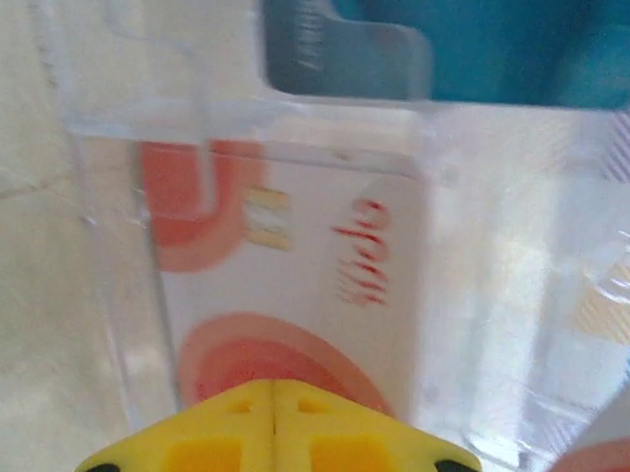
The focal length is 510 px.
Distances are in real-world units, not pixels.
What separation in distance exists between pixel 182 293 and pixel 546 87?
0.243 ft

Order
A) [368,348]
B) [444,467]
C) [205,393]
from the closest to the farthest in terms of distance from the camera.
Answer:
[444,467] < [368,348] < [205,393]

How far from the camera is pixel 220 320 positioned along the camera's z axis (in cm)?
10.0

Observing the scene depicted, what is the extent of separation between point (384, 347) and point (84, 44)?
0.07 metres

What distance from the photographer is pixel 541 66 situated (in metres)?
0.07

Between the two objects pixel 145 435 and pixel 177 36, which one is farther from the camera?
pixel 177 36

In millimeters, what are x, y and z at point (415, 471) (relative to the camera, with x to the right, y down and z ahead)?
(12, 28, 63)

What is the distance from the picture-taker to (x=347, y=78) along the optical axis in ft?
0.26

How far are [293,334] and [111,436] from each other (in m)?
0.05

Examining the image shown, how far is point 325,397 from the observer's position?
0.271 ft

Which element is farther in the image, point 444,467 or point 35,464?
point 35,464

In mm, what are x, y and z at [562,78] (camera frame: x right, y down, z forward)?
(34, -22, 71)

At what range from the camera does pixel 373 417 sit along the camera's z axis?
77mm

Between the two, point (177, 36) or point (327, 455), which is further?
point (177, 36)

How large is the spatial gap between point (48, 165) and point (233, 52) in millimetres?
49

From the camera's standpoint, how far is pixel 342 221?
3.05 inches

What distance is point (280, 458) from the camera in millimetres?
65

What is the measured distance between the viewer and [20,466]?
3.69 inches

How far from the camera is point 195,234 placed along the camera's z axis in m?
0.09

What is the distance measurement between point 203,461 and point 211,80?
0.248ft

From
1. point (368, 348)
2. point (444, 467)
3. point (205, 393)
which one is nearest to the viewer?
point (444, 467)

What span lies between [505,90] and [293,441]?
0.187 feet

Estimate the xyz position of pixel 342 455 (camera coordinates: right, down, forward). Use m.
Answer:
(0.004, 0.031, 0.074)
